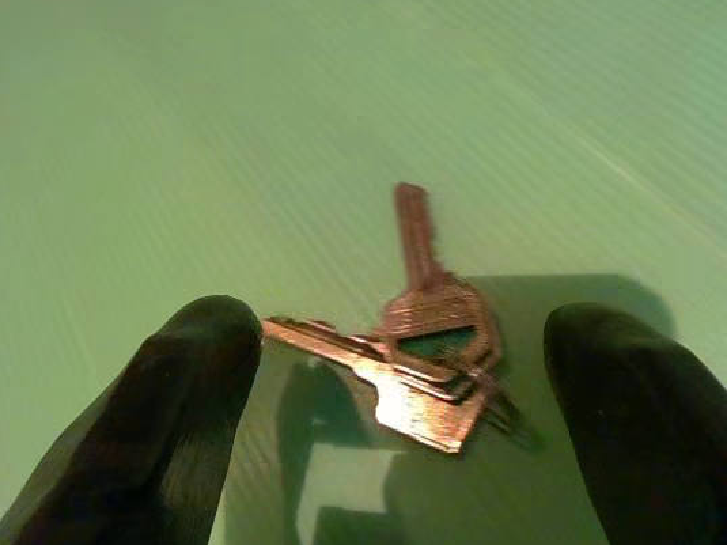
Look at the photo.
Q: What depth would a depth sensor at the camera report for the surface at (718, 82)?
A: Depth: 115 mm.
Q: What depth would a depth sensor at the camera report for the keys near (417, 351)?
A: Depth: 112 mm.
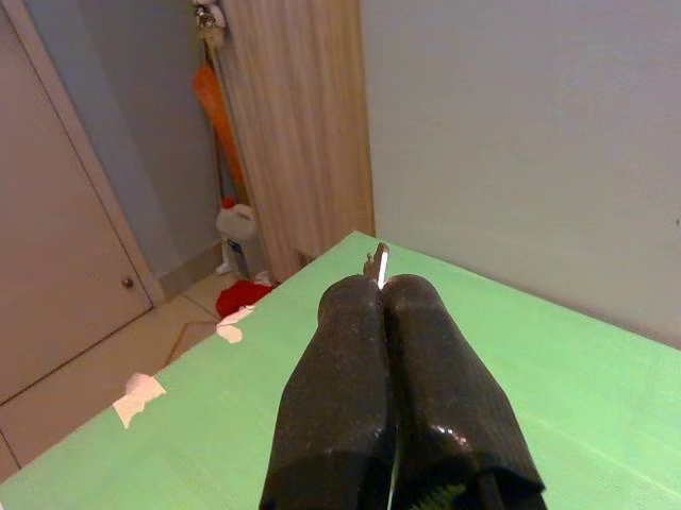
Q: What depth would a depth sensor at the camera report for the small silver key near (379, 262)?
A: Depth: 110 mm.
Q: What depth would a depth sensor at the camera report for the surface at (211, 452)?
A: Depth: 379 mm.
